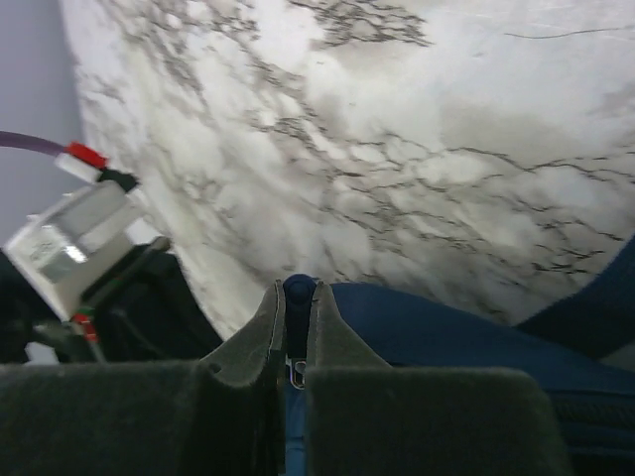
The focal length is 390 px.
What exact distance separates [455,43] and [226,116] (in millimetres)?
189

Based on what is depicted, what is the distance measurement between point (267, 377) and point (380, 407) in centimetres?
5.1

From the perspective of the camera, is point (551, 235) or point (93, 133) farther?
point (93, 133)

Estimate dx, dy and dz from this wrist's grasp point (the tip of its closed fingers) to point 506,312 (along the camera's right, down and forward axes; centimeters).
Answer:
(9.1, 1.3, 2.8)

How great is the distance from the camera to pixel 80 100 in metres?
0.572

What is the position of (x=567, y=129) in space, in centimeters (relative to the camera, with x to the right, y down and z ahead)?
(8.8, -4.0, 13.8)

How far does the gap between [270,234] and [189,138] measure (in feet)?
0.429

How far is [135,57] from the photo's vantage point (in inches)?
15.15

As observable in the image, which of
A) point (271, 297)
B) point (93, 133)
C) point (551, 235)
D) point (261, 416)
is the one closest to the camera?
point (261, 416)

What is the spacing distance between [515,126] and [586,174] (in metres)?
0.031

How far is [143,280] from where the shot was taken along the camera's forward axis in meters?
0.226

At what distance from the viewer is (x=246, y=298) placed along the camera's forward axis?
36.4 cm

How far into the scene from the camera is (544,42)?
0.135 m

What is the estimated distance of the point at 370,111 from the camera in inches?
7.80

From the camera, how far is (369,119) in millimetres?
200

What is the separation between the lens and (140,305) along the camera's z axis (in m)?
0.213

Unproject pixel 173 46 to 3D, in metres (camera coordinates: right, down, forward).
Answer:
(-0.124, -0.164, 0.324)

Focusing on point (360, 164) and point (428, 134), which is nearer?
point (428, 134)

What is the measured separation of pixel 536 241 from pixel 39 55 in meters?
0.675

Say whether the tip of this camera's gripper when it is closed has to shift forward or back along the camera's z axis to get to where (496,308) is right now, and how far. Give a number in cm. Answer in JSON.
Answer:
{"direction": "forward", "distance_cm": 3.1}

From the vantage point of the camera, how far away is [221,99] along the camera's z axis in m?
0.294

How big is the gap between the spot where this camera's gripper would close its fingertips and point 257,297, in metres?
0.208

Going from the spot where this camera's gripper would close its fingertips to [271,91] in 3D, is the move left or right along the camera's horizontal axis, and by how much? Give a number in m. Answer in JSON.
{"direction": "left", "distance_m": 0.026}

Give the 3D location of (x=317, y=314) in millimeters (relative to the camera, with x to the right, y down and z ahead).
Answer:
(-1, 20, 107)

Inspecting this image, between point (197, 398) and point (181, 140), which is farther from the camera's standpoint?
point (181, 140)

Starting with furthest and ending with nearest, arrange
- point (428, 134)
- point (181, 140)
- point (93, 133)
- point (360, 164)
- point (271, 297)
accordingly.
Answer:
point (93, 133) → point (181, 140) → point (360, 164) → point (428, 134) → point (271, 297)

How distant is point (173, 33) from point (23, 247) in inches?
8.87
